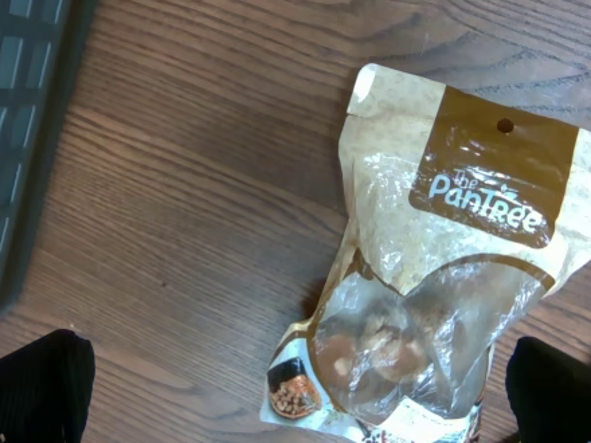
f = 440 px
Q1. Quick one: fingertip distance to the brown snack pouch @ (x=469, y=269)? In centimetres, please.
A1. 15.9 cm

